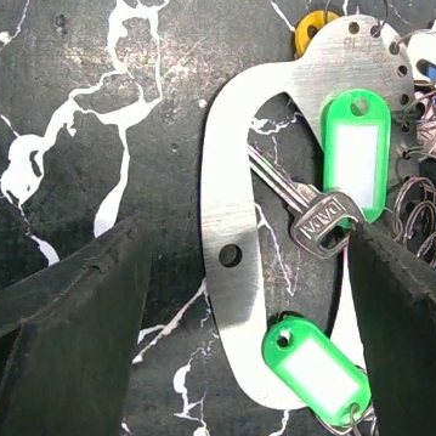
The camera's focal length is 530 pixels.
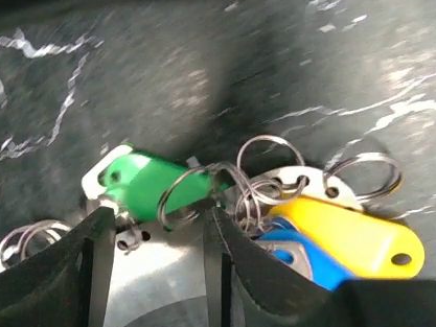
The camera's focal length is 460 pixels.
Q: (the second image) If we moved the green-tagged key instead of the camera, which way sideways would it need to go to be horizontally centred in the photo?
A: right
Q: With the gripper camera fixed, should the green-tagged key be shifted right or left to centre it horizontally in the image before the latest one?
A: left
